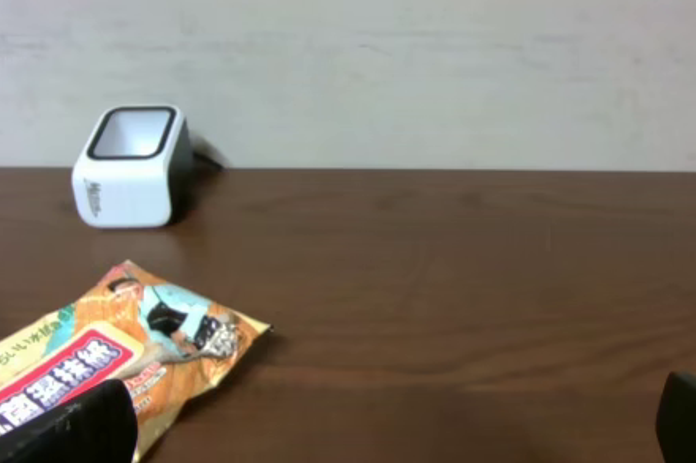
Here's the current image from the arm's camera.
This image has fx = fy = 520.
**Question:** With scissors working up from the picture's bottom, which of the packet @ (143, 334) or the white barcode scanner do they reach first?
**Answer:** The packet.

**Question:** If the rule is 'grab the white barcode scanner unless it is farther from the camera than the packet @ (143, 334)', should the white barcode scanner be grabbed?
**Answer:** No.

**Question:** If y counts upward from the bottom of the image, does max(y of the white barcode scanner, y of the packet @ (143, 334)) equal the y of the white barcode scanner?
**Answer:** Yes.

